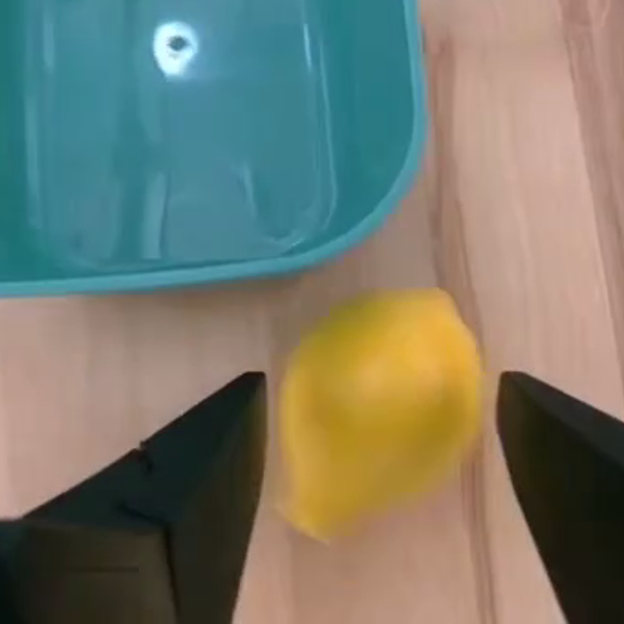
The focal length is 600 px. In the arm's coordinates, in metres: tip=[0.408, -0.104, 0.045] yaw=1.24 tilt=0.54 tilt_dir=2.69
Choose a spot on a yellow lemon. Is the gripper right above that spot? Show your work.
Yellow lemon: at (379, 387)
Where the gripper would land: (386, 404)
Offset right in the image ~ -0.001 m
Offset up in the image ~ 0.003 m
Image right, in the arm's axes = (cos(yaw), sin(yaw)) = (cos(1.24), sin(1.24)) = (0.325, 0.946)
Image up, in the arm's axes = (-sin(yaw), cos(yaw)) = (-0.946, 0.325)
Move = offset right * image right + offset up * image up = -0.001 * (0.325, 0.946) + 0.003 * (-0.946, 0.325) = (-0.003, 0.000) m
Goal = tip + move = (0.408, -0.104) + (-0.003, 0.000) = (0.405, -0.104) m
Distance to move = sqrt((-0.003)**2 + 0.000**2) = 0.003 m
Lined up (within 0.02 m)? 0.003 < 0.02, so yes
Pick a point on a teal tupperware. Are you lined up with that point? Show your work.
Teal tupperware: at (169, 121)
Where the gripper would land: (386, 404)
Offset right in the image ~ -0.052 m
Offset up in the image ~ 0.076 m
Image right, in the arm's axes = (cos(yaw), sin(yaw)) = (cos(1.24), sin(1.24)) = (0.325, 0.946)
Image up, in the arm's axes = (-sin(yaw), cos(yaw)) = (-0.946, 0.325)
Move = offset right * image right + offset up * image up = -0.052 * (0.325, 0.946) + 0.076 * (-0.946, 0.325) = (-0.089, -0.024) m
Goal = tip + move = (0.408, -0.104) + (-0.089, -0.024) = (0.319, -0.128) m
Distance to move = sqrt((-0.089)**2 + (-0.024)**2) = 0.092 m
Lined up (within 0.02 m)? 0.092 >= 0.02, so no
